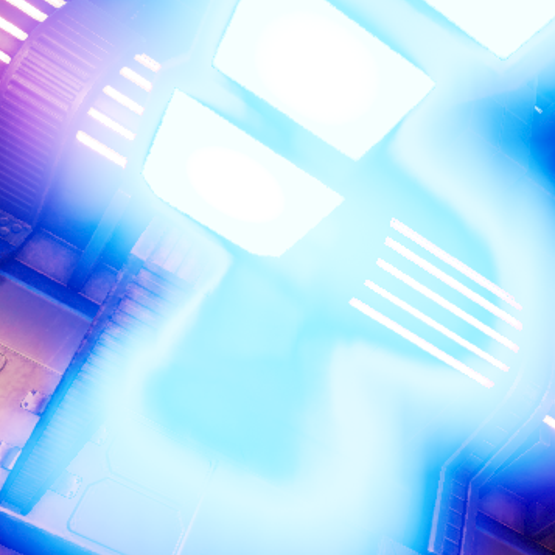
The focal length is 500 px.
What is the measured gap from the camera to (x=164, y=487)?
297 cm

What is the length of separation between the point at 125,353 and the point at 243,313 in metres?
2.15

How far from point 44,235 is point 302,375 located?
199 cm

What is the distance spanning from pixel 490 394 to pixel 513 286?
32.4 inches

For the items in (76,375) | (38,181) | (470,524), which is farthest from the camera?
(470,524)

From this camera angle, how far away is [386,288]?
3089 mm

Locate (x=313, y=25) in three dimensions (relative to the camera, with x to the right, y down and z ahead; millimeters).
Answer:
(31, -217, 403)

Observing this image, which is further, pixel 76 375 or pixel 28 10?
pixel 28 10

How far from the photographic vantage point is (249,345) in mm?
3482

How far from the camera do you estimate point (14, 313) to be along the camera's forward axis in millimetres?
2907

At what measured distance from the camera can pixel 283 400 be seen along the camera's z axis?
3.59m

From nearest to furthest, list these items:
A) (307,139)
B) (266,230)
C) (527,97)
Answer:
1. (307,139)
2. (266,230)
3. (527,97)

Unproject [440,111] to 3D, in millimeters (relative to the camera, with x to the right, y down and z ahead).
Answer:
(140, -143, 406)

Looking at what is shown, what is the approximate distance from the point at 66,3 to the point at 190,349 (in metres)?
2.21

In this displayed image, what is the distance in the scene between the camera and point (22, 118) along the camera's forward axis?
262 centimetres

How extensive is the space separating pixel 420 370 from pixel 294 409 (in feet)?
2.98

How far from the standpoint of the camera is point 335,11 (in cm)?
39

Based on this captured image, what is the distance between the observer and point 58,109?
8.43 ft

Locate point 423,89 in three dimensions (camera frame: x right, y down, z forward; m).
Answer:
(0.13, -0.17, 0.42)

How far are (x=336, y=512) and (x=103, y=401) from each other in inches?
90.5

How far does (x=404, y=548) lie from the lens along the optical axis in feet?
10.8

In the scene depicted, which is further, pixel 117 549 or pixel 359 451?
pixel 359 451

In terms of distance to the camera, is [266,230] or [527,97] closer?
[266,230]
